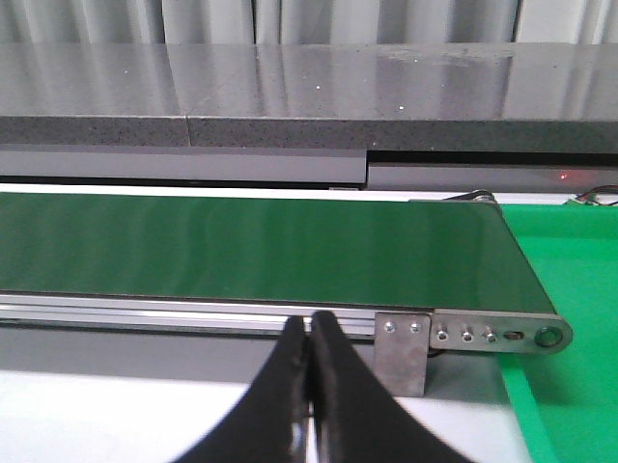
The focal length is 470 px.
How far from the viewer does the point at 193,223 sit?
1.287 feet

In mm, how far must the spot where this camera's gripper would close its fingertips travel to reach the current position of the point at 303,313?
184

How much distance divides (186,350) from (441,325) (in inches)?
7.54

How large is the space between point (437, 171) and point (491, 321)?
13.44 inches

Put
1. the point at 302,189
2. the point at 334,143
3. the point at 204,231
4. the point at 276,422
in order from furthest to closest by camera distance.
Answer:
the point at 302,189, the point at 334,143, the point at 204,231, the point at 276,422

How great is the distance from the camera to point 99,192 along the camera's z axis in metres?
0.63

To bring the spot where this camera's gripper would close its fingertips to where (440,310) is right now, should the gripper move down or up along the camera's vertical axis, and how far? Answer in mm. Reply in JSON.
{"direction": "down", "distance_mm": 22}

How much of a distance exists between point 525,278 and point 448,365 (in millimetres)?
84

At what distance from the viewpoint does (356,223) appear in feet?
1.27

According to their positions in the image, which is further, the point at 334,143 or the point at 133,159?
the point at 133,159

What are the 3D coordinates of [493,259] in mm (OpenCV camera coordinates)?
(133, 28, 338)

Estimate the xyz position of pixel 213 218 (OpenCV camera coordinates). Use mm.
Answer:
(-77, -2, 399)

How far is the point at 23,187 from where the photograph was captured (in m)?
0.64

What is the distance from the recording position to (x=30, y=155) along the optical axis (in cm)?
63.6

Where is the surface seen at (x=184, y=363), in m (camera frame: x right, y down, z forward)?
(-0.089, 0.105, 0.351)

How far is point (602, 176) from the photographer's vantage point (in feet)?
1.90

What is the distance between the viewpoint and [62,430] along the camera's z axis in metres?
0.30

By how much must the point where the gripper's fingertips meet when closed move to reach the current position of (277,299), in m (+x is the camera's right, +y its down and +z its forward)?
(-0.021, 0.018, 0.186)

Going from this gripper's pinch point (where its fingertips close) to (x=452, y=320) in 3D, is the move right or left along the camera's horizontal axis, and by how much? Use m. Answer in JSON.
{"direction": "right", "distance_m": 0.085}

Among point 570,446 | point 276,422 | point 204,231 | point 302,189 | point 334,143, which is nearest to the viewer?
point 276,422

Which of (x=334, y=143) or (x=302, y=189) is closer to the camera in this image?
(x=334, y=143)

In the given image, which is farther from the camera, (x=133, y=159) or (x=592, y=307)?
(x=133, y=159)

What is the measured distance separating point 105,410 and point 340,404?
0.29 m

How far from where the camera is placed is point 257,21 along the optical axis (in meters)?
1.16

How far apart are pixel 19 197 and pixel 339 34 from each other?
3.023ft

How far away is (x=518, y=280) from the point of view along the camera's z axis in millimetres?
314

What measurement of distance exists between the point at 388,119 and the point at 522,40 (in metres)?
0.66
